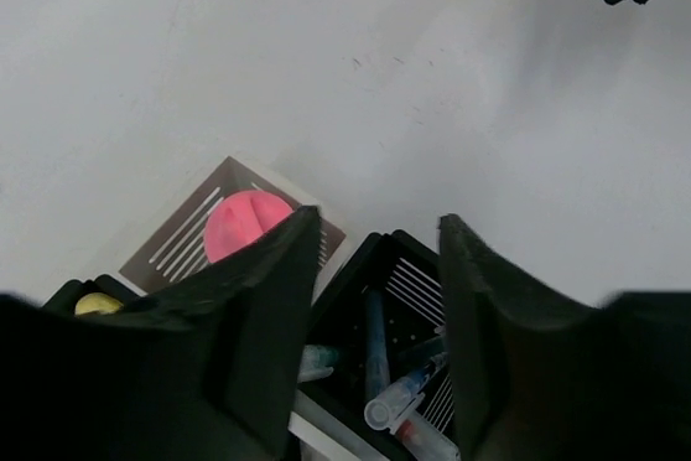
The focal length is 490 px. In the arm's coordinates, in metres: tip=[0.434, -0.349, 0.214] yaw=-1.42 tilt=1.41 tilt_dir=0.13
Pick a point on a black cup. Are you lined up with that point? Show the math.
Black cup: at (415, 289)
Spot straight below the gripper: (347, 337)
Error right in the picture ~ 0.034 m
Error up in the picture ~ 0.018 m
Picture right, in the arm's axes = (cos(yaw), sin(yaw)) = (cos(-1.42), sin(-1.42)) = (0.150, -0.989)
Picture up, in the arm's axes = (-sin(yaw), cos(yaw)) = (0.989, 0.150)
Move = error right * picture right + error up * picture up = 0.034 * (0.150, -0.989) + 0.018 * (0.989, 0.150) = (0.023, -0.031) m
Goal = tip + move = (0.434, -0.349) + (0.023, -0.031) = (0.457, -0.380) m
Length of the move = sqrt(0.023**2 + (-0.031)**2) = 0.039 m
Lined up (within 0.02 m)? 0.039 >= 0.02, so no
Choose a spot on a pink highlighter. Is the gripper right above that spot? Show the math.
Pink highlighter: at (245, 224)
Spot straight below the gripper: (347, 337)
Error right in the picture ~ -0.050 m
Error up in the picture ~ 0.022 m
Picture right, in the arm's axes = (cos(yaw), sin(yaw)) = (cos(-1.42), sin(-1.42)) = (0.150, -0.989)
Picture up, in the arm's axes = (-sin(yaw), cos(yaw)) = (0.989, 0.150)
Move = error right * picture right + error up * picture up = -0.050 * (0.150, -0.989) + 0.022 * (0.989, 0.150) = (0.014, 0.053) m
Goal = tip + move = (0.434, -0.349) + (0.014, 0.053) = (0.448, -0.296) m
Length of the move = sqrt(0.014**2 + 0.053**2) = 0.055 m
Lined up (within 0.02 m)? 0.055 >= 0.02, so no
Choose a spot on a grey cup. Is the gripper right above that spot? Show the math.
Grey cup: at (186, 244)
Spot straight below the gripper: (347, 337)
Error right in the picture ~ -0.090 m
Error up in the picture ~ 0.033 m
Picture right, in the arm's axes = (cos(yaw), sin(yaw)) = (cos(-1.42), sin(-1.42)) = (0.150, -0.989)
Picture up, in the arm's axes = (-sin(yaw), cos(yaw)) = (0.989, 0.150)
Move = error right * picture right + error up * picture up = -0.090 * (0.150, -0.989) + 0.033 * (0.989, 0.150) = (0.019, 0.094) m
Goal = tip + move = (0.434, -0.349) + (0.019, 0.094) = (0.453, -0.255) m
Length of the move = sqrt(0.019**2 + 0.094**2) = 0.096 m
Lined up (within 0.02 m)? 0.096 >= 0.02, so no
